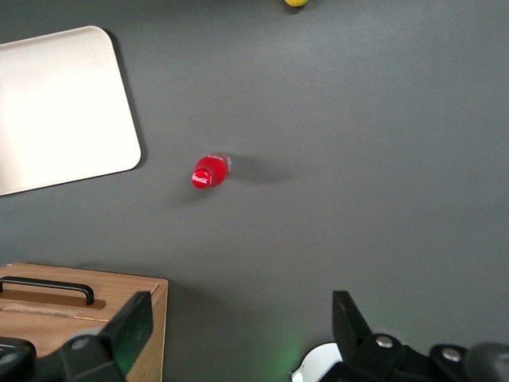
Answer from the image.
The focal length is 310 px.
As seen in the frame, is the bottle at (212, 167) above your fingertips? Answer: Yes.
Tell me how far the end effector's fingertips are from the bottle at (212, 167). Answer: 340 mm.
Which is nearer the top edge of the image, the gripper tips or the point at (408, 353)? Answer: The gripper tips.
